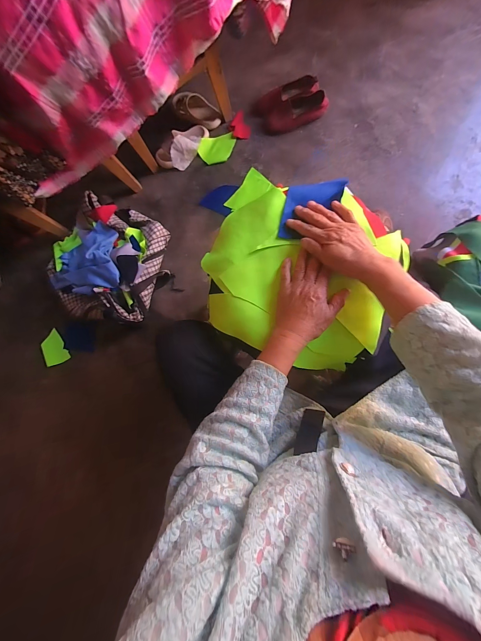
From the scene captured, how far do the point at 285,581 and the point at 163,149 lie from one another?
3.949 feet

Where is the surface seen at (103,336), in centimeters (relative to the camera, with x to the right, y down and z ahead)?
(-55.6, 6.1, 100.6)

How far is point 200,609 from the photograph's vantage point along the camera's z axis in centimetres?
17.3

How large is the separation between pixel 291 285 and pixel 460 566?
33.3 cm

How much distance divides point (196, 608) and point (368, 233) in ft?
1.58

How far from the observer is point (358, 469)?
0.29 m

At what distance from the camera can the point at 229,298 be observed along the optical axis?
1.472ft

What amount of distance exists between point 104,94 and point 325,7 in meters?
0.93

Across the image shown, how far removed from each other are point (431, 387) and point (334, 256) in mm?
218

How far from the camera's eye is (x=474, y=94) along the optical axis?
0.88 metres

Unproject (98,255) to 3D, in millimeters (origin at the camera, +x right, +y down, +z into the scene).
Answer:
(-501, -230, 864)

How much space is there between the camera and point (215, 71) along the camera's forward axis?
0.79m

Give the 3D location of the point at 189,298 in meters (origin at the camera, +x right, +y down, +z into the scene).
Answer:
(-0.204, -0.091, 0.980)

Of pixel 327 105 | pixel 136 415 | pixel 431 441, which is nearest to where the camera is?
pixel 431 441

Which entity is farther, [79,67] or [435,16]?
[435,16]

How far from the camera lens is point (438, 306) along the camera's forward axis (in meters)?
0.32

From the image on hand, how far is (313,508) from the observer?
0.24 metres

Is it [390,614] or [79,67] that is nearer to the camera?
[390,614]

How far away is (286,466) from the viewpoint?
12.27 inches

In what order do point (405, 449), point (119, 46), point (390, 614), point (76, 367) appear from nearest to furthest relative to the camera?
point (390, 614), point (405, 449), point (119, 46), point (76, 367)

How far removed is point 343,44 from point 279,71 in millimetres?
259

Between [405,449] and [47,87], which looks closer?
[405,449]

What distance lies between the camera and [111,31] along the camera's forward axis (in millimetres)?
485
